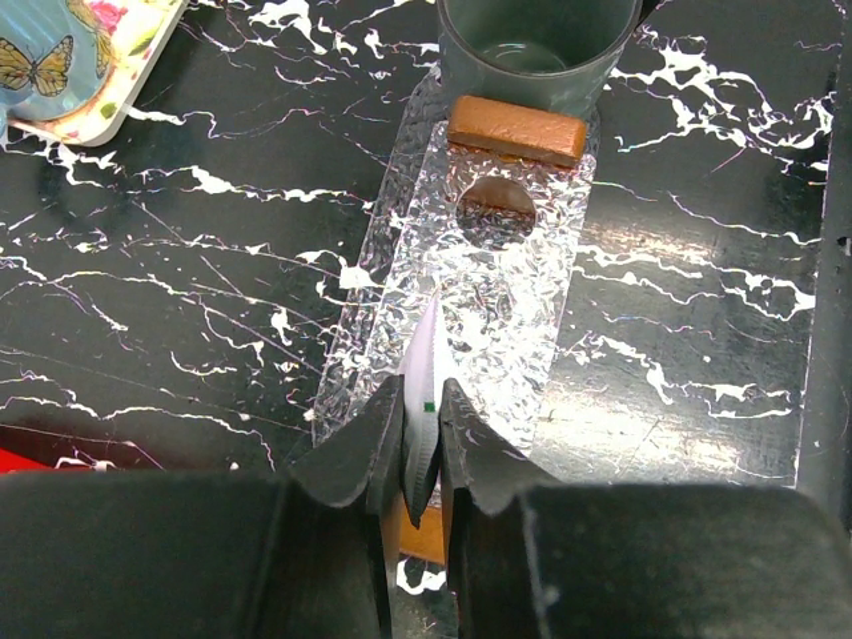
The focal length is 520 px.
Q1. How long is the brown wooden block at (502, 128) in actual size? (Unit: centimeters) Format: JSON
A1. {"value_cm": 5.8}

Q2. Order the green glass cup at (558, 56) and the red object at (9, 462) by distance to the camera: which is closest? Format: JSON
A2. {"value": "red object"}

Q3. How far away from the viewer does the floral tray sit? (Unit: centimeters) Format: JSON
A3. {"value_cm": 33.5}

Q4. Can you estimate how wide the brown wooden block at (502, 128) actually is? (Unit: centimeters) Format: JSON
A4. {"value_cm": 2.0}

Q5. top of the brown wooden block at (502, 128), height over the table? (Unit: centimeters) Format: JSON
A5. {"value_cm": 8.4}

